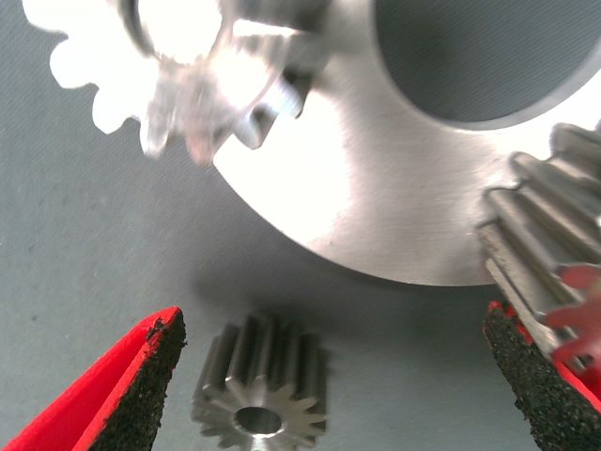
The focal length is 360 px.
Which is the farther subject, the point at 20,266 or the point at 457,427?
the point at 457,427

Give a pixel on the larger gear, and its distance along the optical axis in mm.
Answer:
[545, 255], 71 mm

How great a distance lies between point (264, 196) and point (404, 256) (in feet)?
0.138

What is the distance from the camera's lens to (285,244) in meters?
0.105

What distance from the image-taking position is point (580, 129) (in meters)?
0.078

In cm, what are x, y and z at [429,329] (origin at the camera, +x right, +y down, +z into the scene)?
(4.0, 3.6, 11.8)

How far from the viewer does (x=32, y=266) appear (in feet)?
0.379

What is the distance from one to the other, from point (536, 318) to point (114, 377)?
0.281 ft

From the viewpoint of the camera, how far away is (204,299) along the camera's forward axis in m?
0.117

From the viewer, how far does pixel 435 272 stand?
101 millimetres

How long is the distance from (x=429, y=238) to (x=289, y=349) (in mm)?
54

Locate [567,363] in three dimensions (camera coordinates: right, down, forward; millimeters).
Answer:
(52, 28, 71)

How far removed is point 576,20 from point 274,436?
13.1 centimetres

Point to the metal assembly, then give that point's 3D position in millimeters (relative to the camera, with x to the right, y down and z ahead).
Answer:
(376, 188), at (17, -8, 88)

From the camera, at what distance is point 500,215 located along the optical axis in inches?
3.41

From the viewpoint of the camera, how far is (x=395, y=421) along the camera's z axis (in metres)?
0.142

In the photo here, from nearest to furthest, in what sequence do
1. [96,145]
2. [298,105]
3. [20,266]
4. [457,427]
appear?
1. [298,105]
2. [96,145]
3. [20,266]
4. [457,427]

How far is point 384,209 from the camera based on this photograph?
0.091 metres

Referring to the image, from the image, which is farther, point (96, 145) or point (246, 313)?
point (246, 313)
